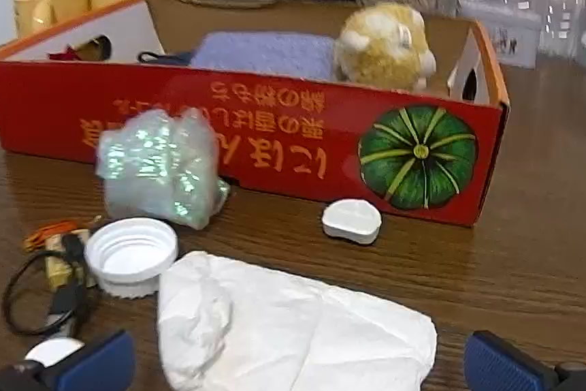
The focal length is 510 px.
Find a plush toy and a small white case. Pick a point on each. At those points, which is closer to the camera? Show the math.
Plush toy: at (384, 45), depth ≈ 27.6 cm
Small white case: at (351, 221), depth ≈ 24.3 cm
Comparison: 24.3 < 27.6
Closer to the camera: small white case
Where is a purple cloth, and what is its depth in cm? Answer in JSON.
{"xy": [259, 53], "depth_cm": 31.7}
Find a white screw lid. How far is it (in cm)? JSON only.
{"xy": [130, 257], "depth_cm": 20.8}
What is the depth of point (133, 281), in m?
0.204
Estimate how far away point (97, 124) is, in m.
0.284
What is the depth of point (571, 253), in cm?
24.4
